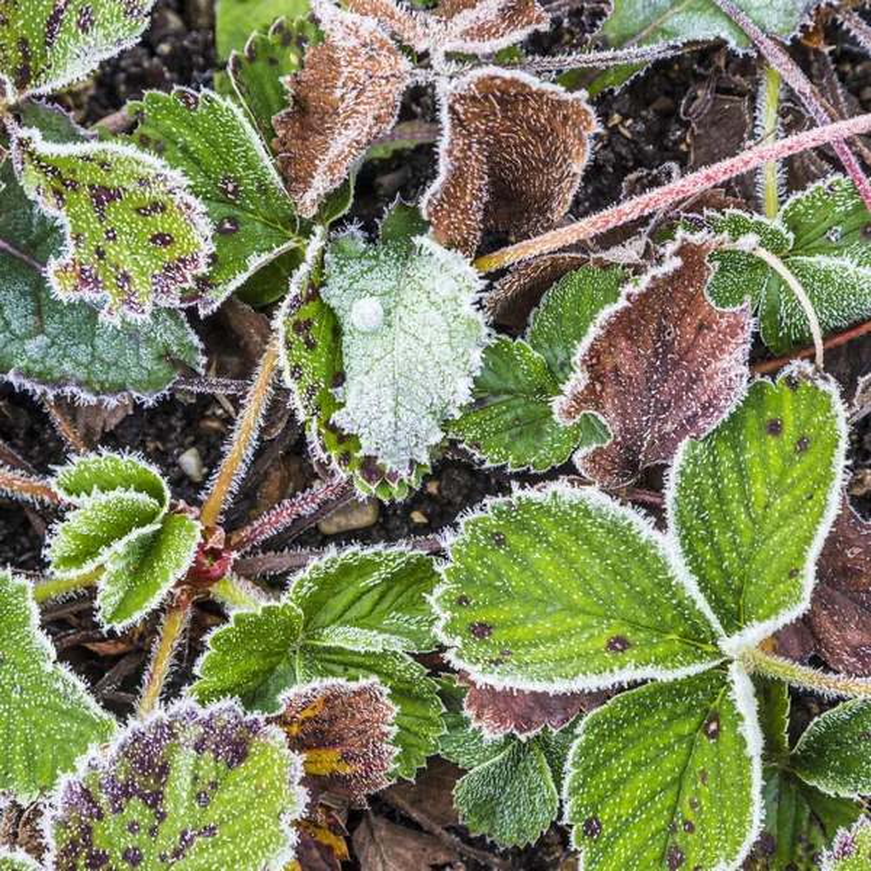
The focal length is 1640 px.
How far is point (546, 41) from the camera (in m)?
0.329
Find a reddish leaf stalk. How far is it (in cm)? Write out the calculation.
Pixel: (291, 513)
Edges: (231, 546), (349, 481)
Apparent span = √((349 − 231)² + (546 − 481)²) = 135 px
Physical span ≈ 2.5 cm
Distance = focal length × physical span ÷ apparent span = 1640 × 2.5 ÷ 135 = 30.4 cm
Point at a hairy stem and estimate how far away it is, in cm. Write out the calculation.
Pixel: (256, 399)
Edges: (209, 524), (320, 228)
Apparent span = √((320 − 209)² + (524 − 228)²) = 316 px
Physical span ≈ 5.8 cm
Distance = focal length × physical span ÷ apparent span = 1640 × 5.8 ÷ 316 = 30.1 cm
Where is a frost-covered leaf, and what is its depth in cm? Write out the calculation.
Pixel: (568, 595)
Edges: (443, 569), (710, 624)
Apparent span = √((710 − 443)² + (624 − 569)²) = 273 px
Physical span ≈ 4.5 cm
Distance = focal length × physical span ÷ apparent span = 1640 × 4.5 ÷ 273 = 27.0 cm
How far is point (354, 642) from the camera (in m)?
0.284
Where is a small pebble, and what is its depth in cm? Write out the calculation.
Pixel: (350, 517)
Edges: (318, 529), (376, 507)
Apparent span = √((376 − 318)² + (529 − 507)²) = 62 px
Physical span ≈ 1.2 cm
Distance = focal length × physical span ÷ apparent span = 1640 × 1.2 ÷ 62 = 31.7 cm
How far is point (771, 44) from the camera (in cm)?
29.8
